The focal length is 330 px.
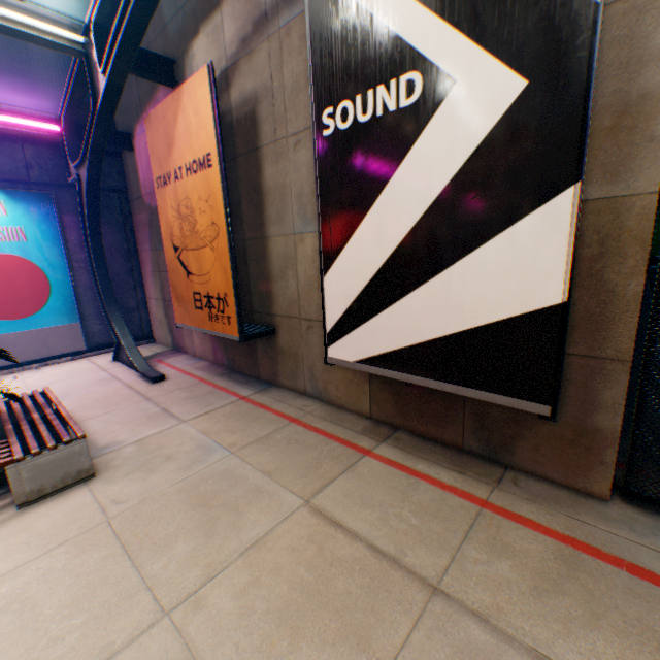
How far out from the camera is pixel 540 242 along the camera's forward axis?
104 inches

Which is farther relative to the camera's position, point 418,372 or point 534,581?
point 418,372

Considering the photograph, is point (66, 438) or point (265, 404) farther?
point (265, 404)

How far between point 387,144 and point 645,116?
6.91 feet

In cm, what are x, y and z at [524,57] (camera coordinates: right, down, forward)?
(146, -204, 247)

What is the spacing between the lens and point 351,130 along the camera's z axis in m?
3.58

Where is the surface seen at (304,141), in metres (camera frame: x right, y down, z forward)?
(-0.39, -2.94, 5.15)

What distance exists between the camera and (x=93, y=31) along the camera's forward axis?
5789 millimetres

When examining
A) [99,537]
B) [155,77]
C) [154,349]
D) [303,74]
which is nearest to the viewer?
[99,537]

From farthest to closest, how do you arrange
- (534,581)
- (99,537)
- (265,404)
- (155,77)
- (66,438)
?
1. (155,77)
2. (265,404)
3. (66,438)
4. (99,537)
5. (534,581)

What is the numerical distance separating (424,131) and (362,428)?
3.93 meters

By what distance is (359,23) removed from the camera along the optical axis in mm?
3279

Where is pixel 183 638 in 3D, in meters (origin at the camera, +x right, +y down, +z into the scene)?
(-1.06, 2.23, 2.38)

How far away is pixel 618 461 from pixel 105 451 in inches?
270

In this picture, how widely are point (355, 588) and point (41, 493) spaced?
3.78 meters

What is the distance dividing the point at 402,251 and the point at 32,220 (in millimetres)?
10133

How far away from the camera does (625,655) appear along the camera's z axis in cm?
215

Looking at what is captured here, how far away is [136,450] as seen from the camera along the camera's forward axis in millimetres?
4812

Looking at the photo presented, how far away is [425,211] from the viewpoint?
127 inches

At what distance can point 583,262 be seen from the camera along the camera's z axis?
3164 millimetres

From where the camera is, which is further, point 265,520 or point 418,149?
point 265,520

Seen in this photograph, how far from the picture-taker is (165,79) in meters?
6.95

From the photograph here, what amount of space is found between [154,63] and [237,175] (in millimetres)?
3171
